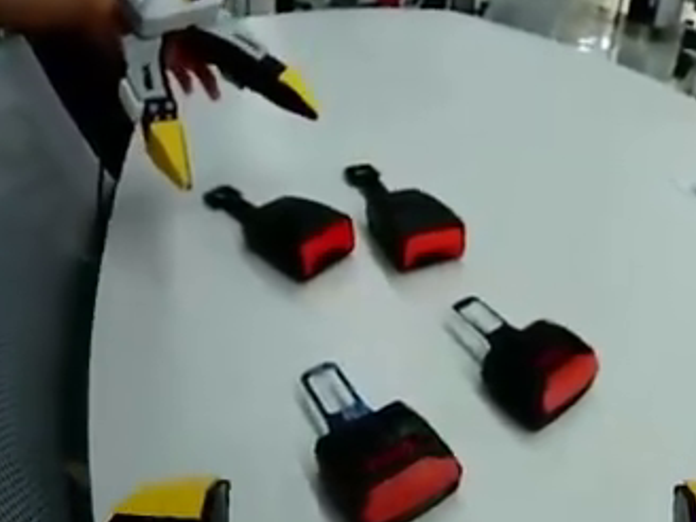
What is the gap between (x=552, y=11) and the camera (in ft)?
4.24

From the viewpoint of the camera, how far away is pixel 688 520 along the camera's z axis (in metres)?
0.07

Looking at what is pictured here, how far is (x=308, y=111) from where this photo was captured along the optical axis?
0.32 metres

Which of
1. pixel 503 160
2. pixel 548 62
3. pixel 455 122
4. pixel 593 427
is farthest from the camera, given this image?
pixel 548 62

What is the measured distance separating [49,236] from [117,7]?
0.20 m

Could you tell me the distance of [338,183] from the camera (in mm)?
399

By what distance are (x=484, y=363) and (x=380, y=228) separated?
12.7 cm

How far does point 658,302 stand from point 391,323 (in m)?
0.20

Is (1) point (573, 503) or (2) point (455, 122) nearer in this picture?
(1) point (573, 503)

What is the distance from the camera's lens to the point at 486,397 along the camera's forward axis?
0.710 feet

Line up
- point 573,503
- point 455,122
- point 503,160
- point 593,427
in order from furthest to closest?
point 455,122, point 503,160, point 593,427, point 573,503

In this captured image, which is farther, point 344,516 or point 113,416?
point 113,416

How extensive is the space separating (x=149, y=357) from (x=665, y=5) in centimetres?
642.3

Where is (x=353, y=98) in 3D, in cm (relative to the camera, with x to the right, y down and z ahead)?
(0.2, -22.4, 59.7)

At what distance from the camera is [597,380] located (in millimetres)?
218

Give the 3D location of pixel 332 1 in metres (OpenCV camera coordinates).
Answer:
(-0.328, -3.188, 4.912)

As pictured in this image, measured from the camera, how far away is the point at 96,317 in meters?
0.27

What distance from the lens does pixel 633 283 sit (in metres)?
0.28

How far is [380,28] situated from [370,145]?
832 millimetres

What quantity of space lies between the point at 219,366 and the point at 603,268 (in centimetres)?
27.3

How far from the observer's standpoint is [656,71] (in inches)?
156.56

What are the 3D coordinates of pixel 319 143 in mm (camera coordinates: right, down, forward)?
(-33, -125, 471)

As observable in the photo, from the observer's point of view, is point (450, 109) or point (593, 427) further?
point (450, 109)
